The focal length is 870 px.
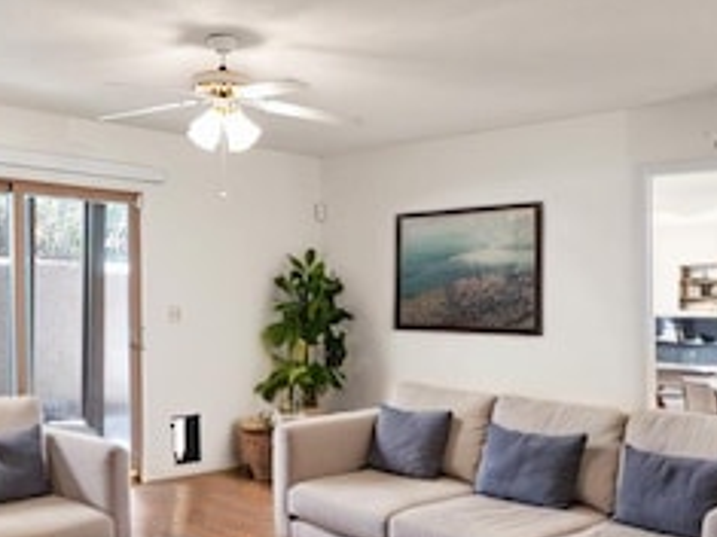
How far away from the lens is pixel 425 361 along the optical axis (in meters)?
6.62

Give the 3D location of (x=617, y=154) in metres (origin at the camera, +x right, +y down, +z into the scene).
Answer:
(1.57, -0.70, 5.68)

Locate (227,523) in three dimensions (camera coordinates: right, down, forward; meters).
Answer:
(-0.80, 1.52, 5.11)

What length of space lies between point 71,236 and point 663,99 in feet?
12.6

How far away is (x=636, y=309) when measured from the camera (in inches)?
219

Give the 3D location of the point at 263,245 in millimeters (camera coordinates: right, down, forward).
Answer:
(-779, -179, 6891)

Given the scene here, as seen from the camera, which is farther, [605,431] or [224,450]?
[224,450]

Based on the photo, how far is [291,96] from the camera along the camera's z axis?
5076 millimetres

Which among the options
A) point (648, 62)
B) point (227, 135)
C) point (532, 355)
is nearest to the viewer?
point (227, 135)

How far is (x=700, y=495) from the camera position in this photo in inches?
136

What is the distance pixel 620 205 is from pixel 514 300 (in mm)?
961

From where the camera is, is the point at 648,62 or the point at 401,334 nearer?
the point at 648,62

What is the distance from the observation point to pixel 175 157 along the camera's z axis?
245 inches

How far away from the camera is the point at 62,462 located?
3.95 m

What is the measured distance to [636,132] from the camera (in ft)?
18.4

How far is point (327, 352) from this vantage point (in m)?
6.95

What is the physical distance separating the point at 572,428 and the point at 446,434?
666 mm

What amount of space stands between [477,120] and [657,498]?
3.05 metres

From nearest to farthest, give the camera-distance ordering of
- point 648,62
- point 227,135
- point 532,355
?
1. point 227,135
2. point 648,62
3. point 532,355

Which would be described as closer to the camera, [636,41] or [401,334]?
[636,41]

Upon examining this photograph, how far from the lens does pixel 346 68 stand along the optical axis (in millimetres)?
4456

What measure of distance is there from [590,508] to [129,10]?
2.85 meters

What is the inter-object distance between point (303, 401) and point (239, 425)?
0.53m
